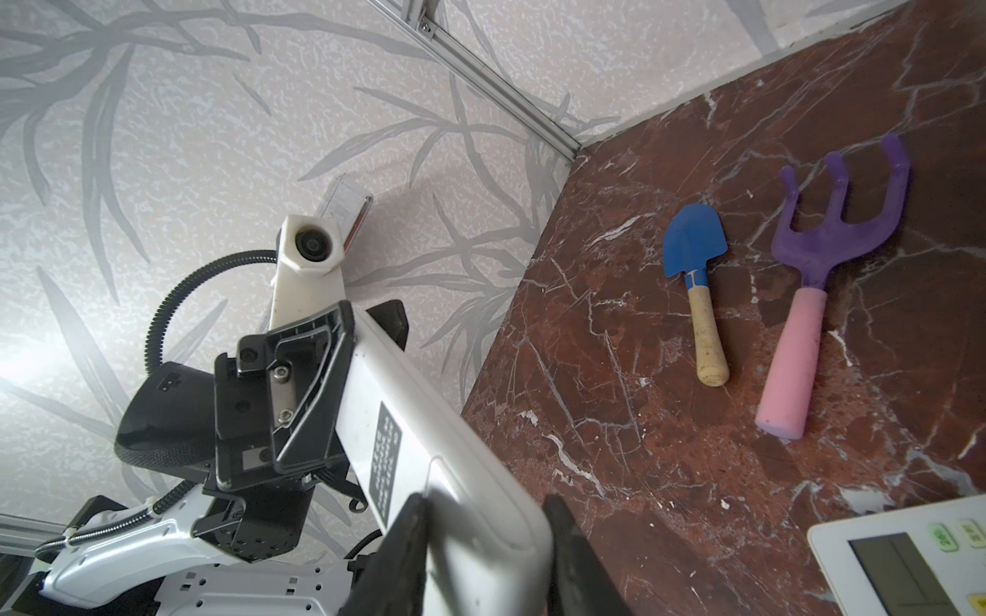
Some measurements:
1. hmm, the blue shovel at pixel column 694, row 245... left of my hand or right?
right
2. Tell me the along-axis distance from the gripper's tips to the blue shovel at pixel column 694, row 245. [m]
approximately 0.292 meters
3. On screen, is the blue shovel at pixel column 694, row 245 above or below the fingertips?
above
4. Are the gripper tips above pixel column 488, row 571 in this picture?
yes
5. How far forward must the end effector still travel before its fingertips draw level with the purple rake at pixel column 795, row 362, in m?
approximately 0.136 meters
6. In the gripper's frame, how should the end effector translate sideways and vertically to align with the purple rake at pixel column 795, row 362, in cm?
right: 22.2 centimeters, down: 5.1 centimeters
